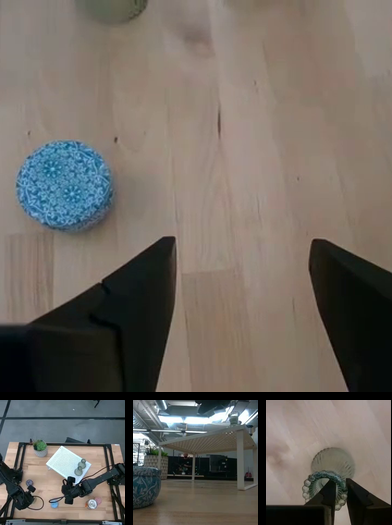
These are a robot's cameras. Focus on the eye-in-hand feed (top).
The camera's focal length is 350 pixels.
Q1. how wide the blue holder located at (x=63, y=184) is?
A) 38.3 centimeters
B) 6.3 centimeters
C) 21.0 centimeters
D) 11.5 centimeters
A1. B

Q2. the depth at the blue holder located at (x=63, y=184)?
A) 59.8 centimeters
B) 15.0 centimeters
C) 23.7 centimeters
D) 37.7 centimeters
A2. C

